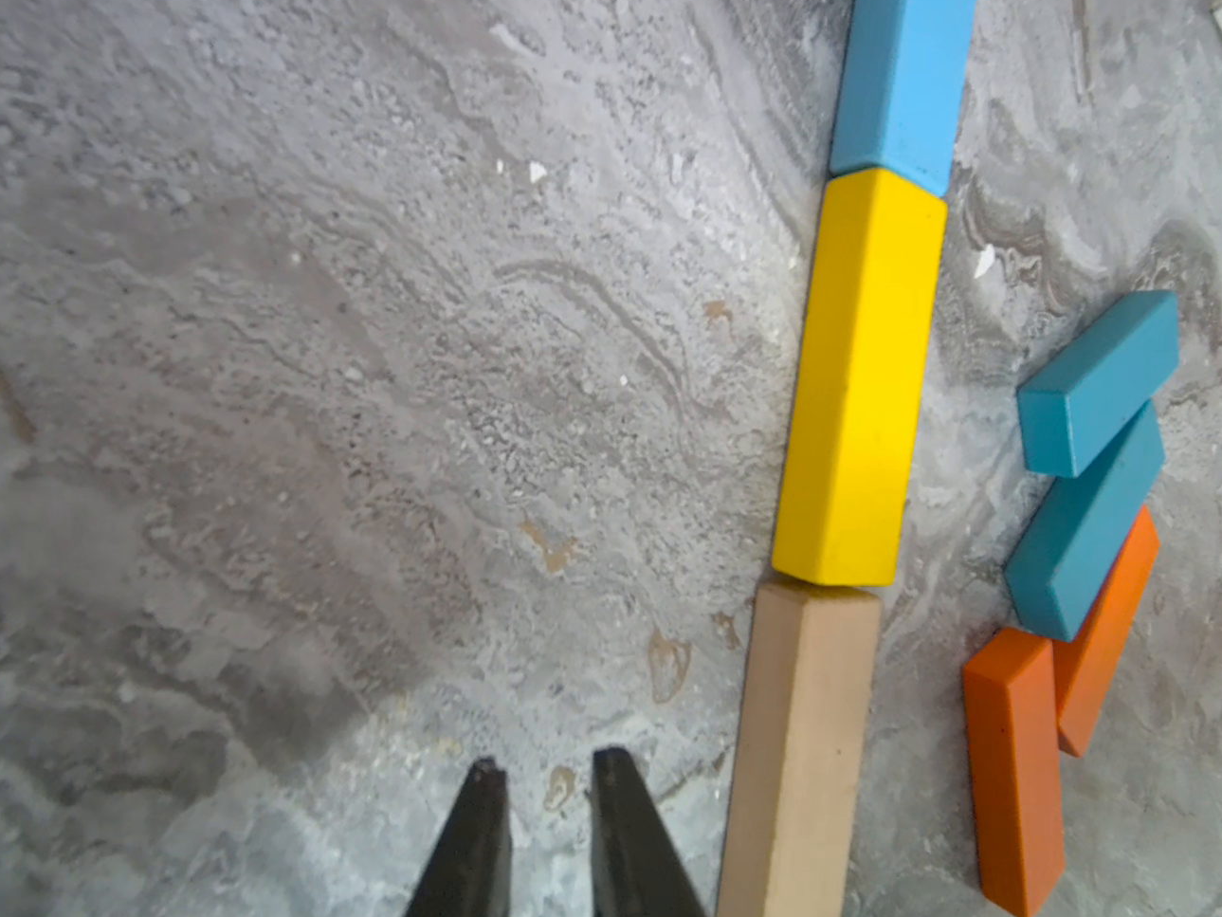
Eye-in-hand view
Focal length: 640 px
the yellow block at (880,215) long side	8.8 cm
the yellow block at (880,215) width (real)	3.0 cm
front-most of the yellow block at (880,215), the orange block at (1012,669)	the yellow block
